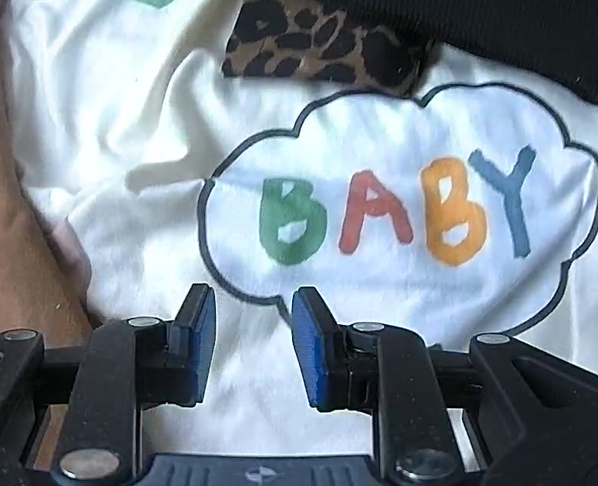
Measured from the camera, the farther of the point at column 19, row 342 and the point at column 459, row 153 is the point at column 459, row 153.
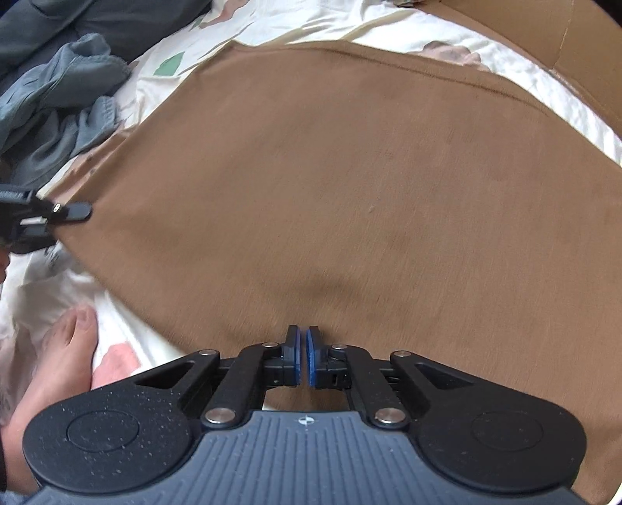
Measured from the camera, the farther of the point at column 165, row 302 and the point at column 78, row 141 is the point at column 78, row 141.
